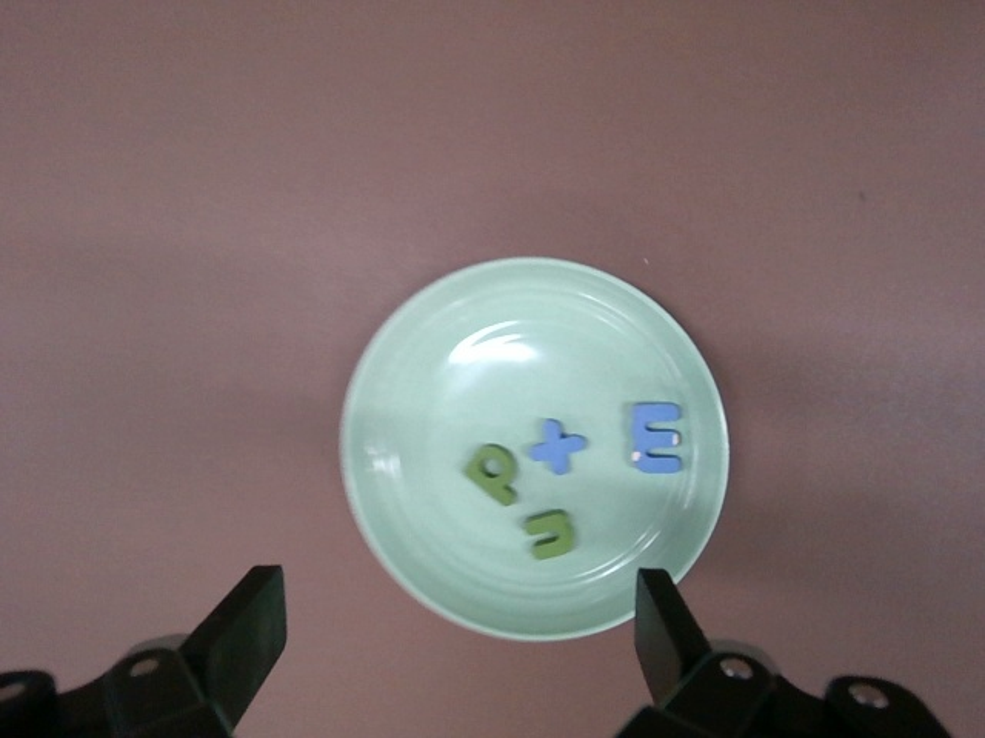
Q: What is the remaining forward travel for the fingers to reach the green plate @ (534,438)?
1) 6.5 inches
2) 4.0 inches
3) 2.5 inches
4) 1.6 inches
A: 1
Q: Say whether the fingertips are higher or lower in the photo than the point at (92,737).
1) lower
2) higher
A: 2
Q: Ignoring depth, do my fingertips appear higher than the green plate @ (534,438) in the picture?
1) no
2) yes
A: 1
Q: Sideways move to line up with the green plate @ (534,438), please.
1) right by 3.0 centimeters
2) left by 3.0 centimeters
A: 1
